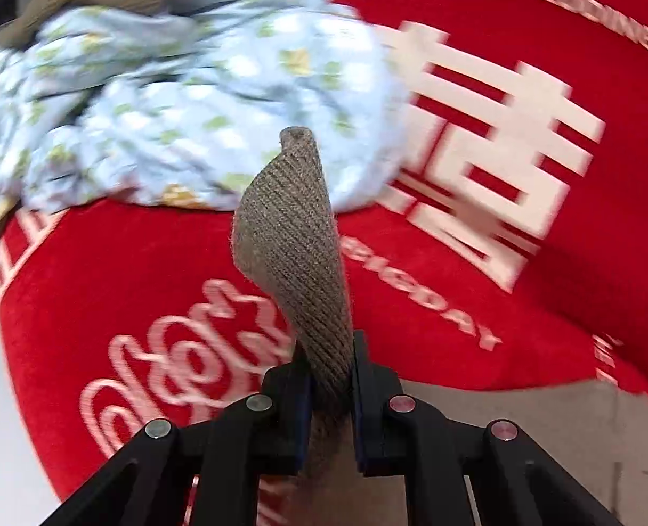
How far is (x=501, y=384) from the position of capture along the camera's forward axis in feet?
0.855

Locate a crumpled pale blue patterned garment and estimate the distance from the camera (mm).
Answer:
(159, 105), 282 mm

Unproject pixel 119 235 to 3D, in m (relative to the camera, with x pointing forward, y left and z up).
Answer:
(0.263, 0.190, 0.024)

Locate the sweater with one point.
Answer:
(569, 467)

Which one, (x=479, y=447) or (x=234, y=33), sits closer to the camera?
(x=479, y=447)

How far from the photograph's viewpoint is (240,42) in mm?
298

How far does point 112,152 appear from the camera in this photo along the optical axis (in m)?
0.252

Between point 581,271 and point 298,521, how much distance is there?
38.0cm

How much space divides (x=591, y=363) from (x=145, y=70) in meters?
0.629

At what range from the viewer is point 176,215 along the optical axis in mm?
293

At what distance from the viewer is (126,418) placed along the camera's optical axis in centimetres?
16.5

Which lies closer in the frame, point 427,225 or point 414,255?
point 414,255

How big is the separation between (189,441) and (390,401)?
0.054m

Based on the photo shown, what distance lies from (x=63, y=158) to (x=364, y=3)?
46.9cm

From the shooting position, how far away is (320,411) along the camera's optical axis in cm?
10.3

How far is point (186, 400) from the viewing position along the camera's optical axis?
18.3cm

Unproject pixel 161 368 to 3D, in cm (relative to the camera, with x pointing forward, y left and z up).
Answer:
(19.4, 10.9, -7.1)

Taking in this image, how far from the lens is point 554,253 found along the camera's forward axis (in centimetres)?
32.4

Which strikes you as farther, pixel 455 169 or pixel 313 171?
pixel 455 169
